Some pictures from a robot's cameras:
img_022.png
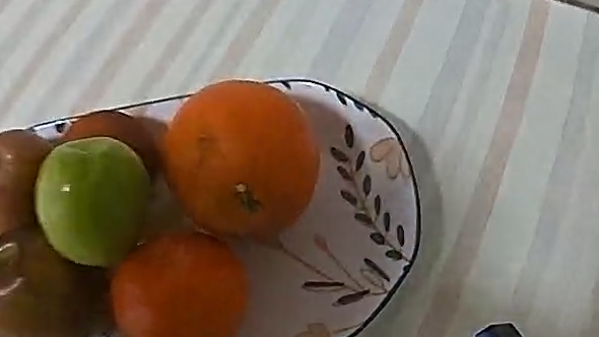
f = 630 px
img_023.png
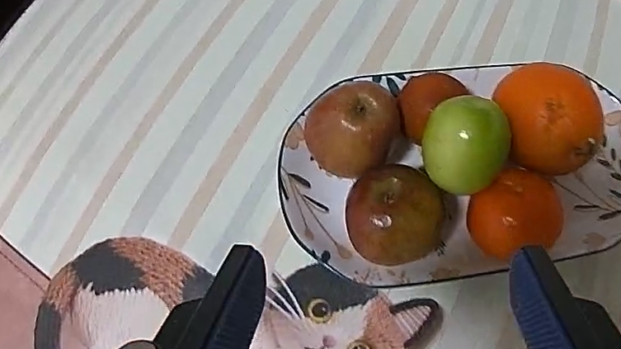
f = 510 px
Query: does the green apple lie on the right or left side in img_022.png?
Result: Left
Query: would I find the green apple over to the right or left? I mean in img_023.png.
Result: Right
